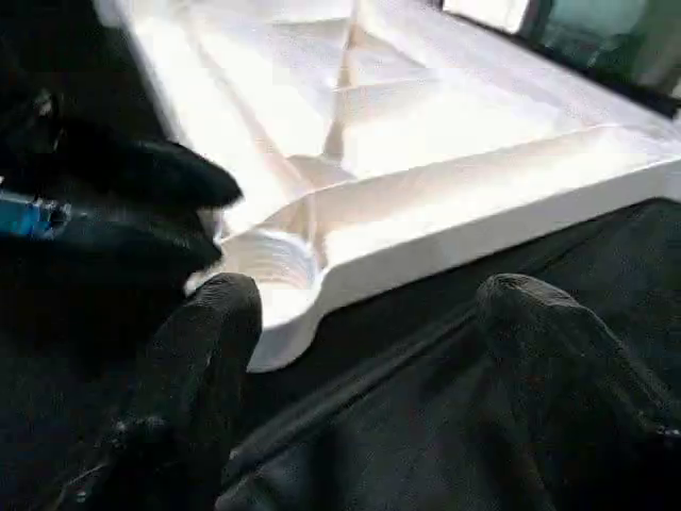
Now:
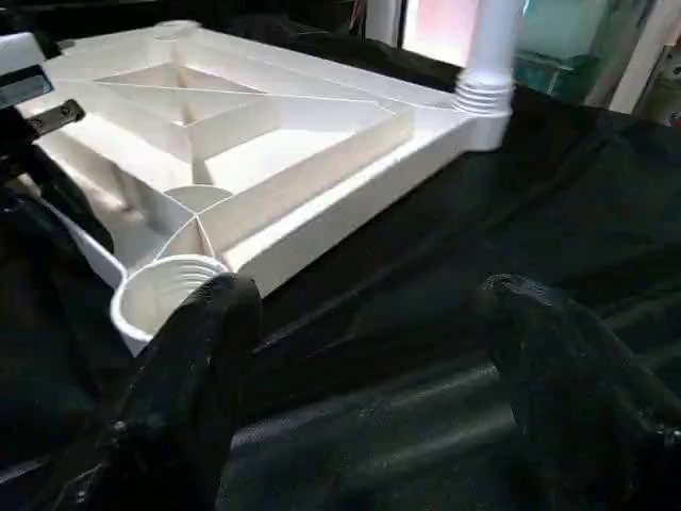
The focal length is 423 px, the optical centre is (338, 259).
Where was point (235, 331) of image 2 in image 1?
on the gripper
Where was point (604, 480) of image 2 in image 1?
on the gripper
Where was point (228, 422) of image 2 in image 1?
on the gripper
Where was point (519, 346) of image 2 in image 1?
on the gripper
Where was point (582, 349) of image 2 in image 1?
on the gripper
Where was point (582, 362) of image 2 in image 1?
on the gripper
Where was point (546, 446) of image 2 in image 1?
on the gripper
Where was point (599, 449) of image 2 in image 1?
on the gripper
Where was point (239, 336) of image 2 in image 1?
on the gripper
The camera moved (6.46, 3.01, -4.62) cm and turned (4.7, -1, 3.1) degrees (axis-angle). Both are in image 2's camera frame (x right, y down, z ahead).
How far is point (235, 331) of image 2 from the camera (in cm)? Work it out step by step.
In image 1: it moves with the camera, so can't triangulate
Depth by eye ≈ 7.9 cm
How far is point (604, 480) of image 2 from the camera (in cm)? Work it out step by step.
In image 1: it moves with the camera, so can't triangulate
Depth by eye ≈ 6.2 cm
